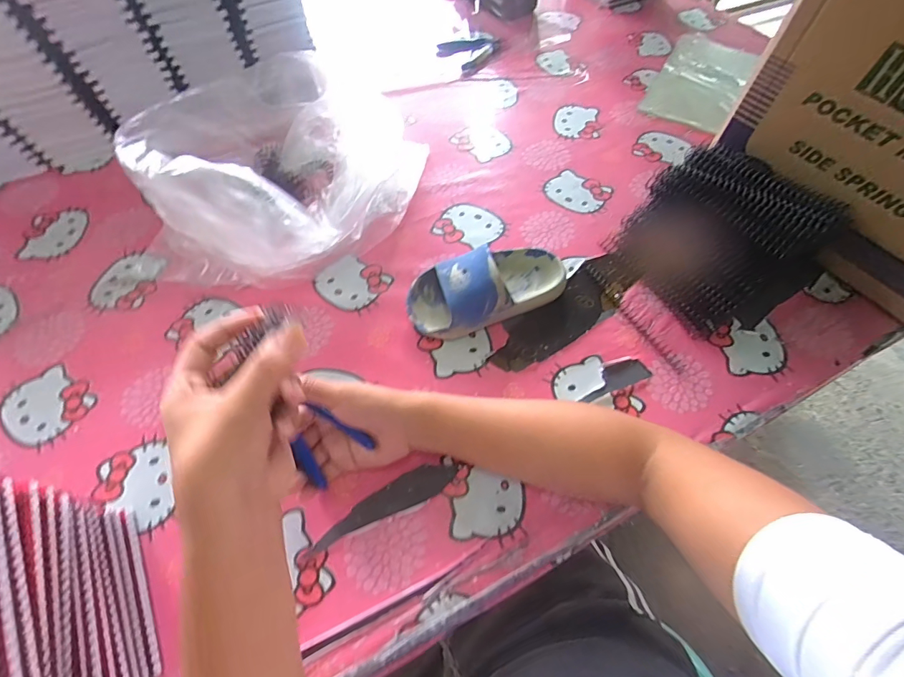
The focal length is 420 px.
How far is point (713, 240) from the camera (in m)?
0.41
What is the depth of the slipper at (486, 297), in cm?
44.5
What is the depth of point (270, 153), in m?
0.45
